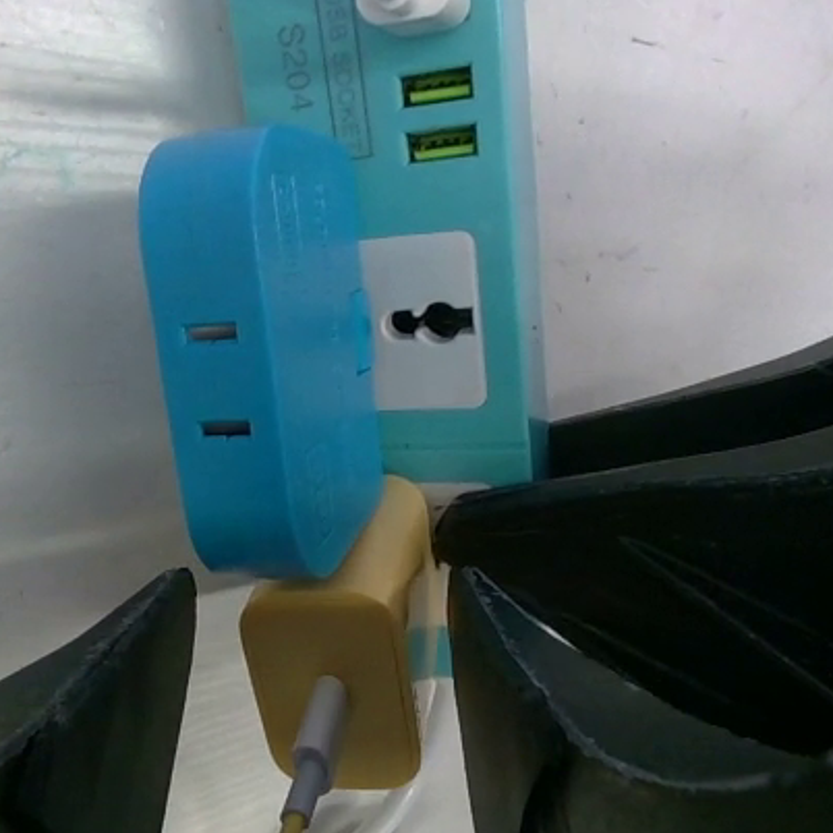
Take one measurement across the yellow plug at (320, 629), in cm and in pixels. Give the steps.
Physical size ≈ 2.7 cm
Opposite edges: (240, 626), (406, 634)
Apparent size = √((406 − 240)² + (634 − 626)²) = 166 px
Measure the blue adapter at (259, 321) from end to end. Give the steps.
Physical size ≈ 6.4 cm
Opposite edges: (239, 131), (287, 576)
Apparent size = √((287 − 239)² + (576 − 131)²) = 448 px
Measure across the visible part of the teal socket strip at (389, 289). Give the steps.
Physical size ≈ 7.9 cm
Opposite edges: (376, 28), (399, 473)
Apparent size = √((399 − 376)² + (473 − 28)²) = 446 px
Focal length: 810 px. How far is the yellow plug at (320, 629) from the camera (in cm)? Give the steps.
Distance from the camera = focal length × physical size / apparent size = 810 × 2.7 / 166 = 13.2 cm
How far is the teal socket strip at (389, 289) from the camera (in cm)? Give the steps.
Distance from the camera = focal length × physical size / apparent size = 810 × 7.9 / 446 = 14.3 cm
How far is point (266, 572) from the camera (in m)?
0.125
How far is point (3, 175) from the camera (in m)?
0.146
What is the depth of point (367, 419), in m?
0.146
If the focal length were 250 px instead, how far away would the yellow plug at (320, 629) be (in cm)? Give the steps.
Distance from the camera = focal length × physical size / apparent size = 250 × 2.7 / 166 = 4.1 cm
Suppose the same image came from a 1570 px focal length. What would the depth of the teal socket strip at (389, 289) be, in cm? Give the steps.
Distance from the camera = focal length × physical size / apparent size = 1570 × 7.9 / 446 = 27.8 cm
